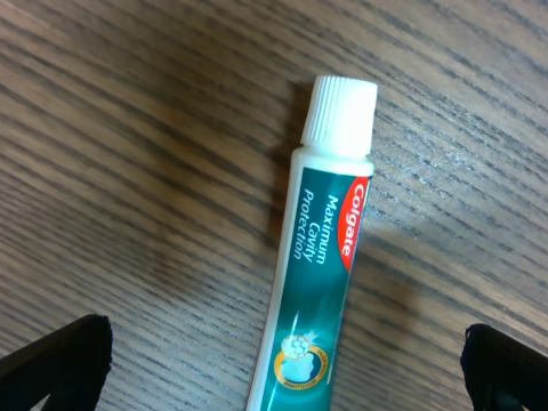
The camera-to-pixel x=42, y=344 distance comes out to 76 millimetres.
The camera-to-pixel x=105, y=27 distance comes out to 108 millimetres.
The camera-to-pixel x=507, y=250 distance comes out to 112 millimetres.
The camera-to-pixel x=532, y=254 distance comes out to 112 millimetres.
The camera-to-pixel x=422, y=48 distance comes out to 104 millimetres.
